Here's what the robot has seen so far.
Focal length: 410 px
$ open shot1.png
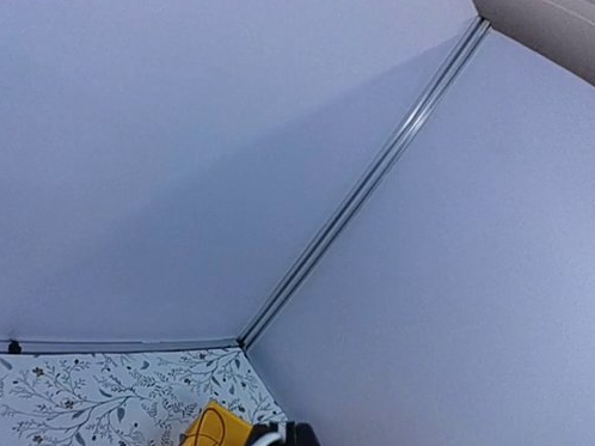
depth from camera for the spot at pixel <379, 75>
27.3in.
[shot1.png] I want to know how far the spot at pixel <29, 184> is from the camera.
17.3in.
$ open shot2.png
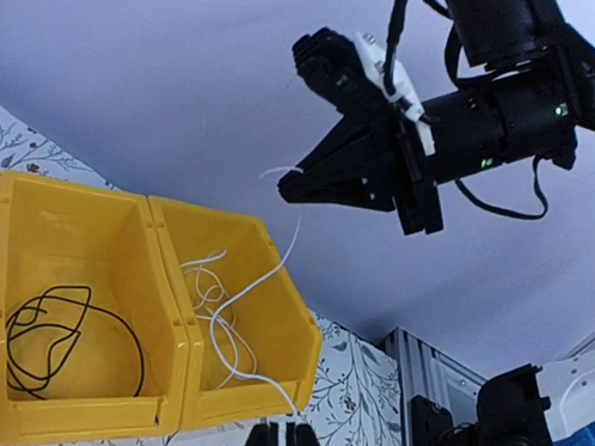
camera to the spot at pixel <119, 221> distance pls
12.1in.
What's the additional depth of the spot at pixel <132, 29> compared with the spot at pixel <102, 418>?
7.7in.
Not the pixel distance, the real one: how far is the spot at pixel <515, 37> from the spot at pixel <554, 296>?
18.1in.
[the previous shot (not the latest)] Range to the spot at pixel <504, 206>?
27.4in.
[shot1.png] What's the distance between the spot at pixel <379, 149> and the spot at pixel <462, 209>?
8.5in.
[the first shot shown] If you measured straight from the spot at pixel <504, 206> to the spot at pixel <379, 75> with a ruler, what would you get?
13.1in.
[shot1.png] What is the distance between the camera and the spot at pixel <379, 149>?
32.9in.
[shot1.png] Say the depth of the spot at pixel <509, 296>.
26.1in.
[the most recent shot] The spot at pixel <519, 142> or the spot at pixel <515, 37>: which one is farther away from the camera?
The spot at pixel <519, 142>.
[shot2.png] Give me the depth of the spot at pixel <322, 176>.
10.3in.
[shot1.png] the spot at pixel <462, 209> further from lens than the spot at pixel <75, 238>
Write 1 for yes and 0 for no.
1
